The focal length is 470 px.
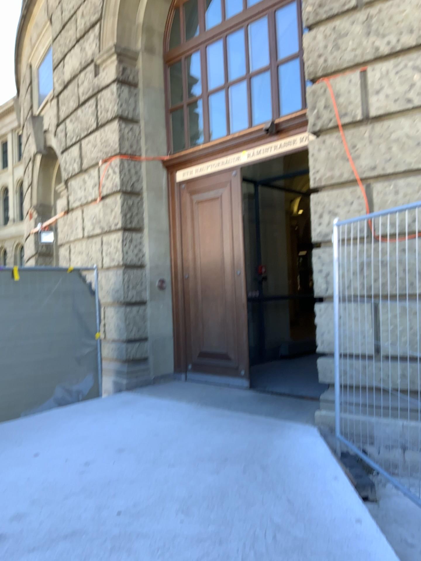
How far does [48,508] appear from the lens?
306 centimetres

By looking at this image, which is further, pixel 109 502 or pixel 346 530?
pixel 109 502

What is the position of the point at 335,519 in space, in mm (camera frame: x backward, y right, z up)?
(-2750, 722, -1400)

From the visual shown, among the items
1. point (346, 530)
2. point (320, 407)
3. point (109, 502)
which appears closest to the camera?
point (346, 530)

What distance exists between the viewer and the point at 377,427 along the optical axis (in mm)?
3900

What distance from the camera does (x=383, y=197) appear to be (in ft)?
13.0

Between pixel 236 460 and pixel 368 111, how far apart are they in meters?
3.09

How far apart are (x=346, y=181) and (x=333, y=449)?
2.30m

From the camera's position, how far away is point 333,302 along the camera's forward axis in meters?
4.03

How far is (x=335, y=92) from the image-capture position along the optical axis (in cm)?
424

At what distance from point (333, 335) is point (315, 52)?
8.44 feet

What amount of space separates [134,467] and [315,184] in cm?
289

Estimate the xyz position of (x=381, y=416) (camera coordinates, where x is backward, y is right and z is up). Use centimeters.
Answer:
(-391, 141, -114)

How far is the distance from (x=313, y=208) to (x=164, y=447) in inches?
99.0

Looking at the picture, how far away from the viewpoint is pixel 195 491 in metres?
3.21

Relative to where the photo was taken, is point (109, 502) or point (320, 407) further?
point (320, 407)

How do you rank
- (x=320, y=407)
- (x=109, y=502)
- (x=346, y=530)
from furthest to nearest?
(x=320, y=407) > (x=109, y=502) > (x=346, y=530)

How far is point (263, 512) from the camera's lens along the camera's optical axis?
287 centimetres

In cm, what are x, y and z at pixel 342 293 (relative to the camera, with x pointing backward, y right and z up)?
(-402, 111, -13)

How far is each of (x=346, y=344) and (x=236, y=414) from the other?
4.52 ft

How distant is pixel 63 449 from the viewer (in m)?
4.12

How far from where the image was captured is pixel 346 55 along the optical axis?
4.16 metres
